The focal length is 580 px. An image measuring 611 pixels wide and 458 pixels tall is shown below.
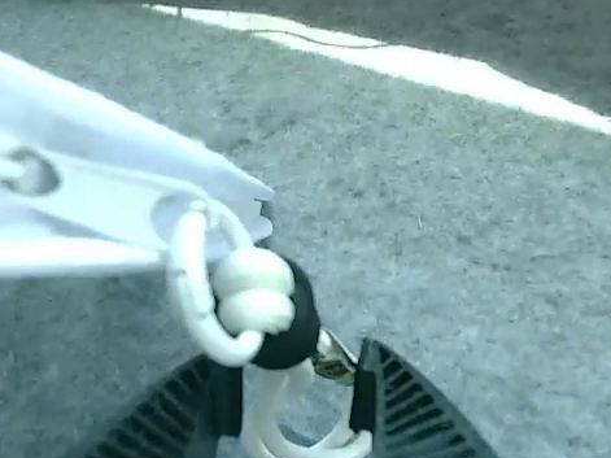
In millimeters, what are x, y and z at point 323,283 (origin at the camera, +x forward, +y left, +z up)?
(238, -7, -22)

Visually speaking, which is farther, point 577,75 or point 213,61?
point 213,61

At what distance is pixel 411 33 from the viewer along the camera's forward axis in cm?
35.3

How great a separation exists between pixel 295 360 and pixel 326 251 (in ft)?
0.438

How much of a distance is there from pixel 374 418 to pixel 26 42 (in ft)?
1.356

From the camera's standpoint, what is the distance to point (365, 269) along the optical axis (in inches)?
9.41

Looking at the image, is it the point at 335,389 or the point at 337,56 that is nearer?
the point at 335,389

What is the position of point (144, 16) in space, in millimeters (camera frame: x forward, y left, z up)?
(418, 115, 151)

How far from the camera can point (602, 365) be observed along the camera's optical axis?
198 mm

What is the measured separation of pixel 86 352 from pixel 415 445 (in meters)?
0.176

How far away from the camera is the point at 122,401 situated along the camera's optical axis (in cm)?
21.6

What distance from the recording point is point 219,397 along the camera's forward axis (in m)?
0.113

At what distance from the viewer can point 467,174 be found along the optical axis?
0.883ft

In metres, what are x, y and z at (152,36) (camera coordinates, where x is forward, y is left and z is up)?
(0.397, 0.104, 0.130)

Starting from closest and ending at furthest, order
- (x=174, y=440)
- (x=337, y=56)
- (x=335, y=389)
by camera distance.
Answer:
(x=174, y=440) < (x=335, y=389) < (x=337, y=56)

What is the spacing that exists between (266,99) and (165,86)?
6.9 cm

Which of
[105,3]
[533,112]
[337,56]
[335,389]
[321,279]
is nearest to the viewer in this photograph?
[335,389]

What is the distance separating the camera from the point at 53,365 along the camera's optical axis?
0.759 ft

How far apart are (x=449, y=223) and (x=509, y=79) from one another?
107 mm

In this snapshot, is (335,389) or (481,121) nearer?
(335,389)

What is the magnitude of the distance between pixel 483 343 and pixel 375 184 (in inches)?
3.67

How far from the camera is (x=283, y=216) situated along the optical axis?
0.882 ft

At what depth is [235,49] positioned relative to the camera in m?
0.371
